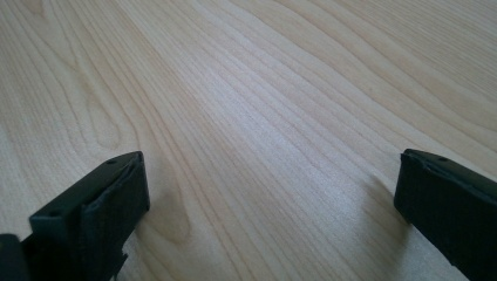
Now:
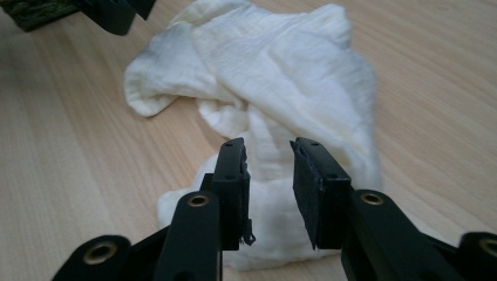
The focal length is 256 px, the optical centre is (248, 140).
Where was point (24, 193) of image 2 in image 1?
out of view
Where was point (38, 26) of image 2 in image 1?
out of view
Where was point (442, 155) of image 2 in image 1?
[492, 82]
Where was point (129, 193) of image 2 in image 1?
[54, 137]
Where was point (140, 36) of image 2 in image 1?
out of view
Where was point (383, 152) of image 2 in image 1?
[415, 80]
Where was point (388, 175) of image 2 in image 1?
[424, 107]
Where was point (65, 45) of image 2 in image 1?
out of view
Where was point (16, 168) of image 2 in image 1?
out of view
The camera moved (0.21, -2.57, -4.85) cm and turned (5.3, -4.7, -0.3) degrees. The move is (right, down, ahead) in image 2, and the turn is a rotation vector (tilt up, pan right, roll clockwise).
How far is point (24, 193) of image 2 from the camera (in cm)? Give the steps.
Match in image 1: out of view, so can't triangulate
Depth ~ 16.8 cm
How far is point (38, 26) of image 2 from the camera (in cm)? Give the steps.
Match in image 1: out of view, so can't triangulate
Depth ~ 27.7 cm
